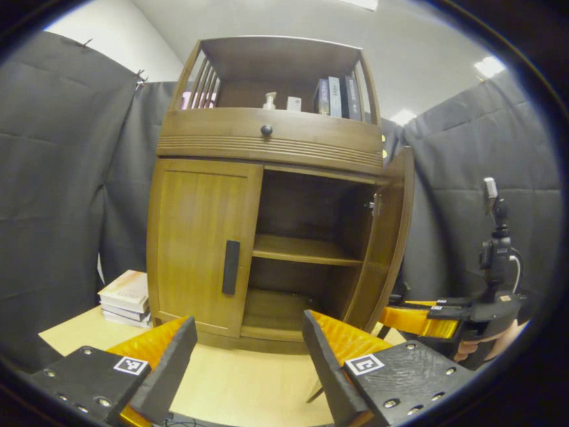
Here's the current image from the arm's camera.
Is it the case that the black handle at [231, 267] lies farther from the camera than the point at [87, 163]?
No.
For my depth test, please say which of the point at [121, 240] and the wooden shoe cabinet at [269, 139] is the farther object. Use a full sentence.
Between the point at [121, 240] and the wooden shoe cabinet at [269, 139], the one lying at greater depth is the point at [121, 240].
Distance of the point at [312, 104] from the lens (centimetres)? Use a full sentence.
In camera coordinates, the point at [312, 104] has a depth of 86 cm.
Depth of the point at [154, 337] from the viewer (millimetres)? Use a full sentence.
The distance between the lens and the point at [154, 337] is 95 mm.
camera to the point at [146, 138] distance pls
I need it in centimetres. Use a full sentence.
In this image, the depth of the point at [146, 138] is roughly 100 cm.
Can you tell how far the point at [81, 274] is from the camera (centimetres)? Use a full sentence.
The point at [81, 274] appears at a camera distance of 66 cm.
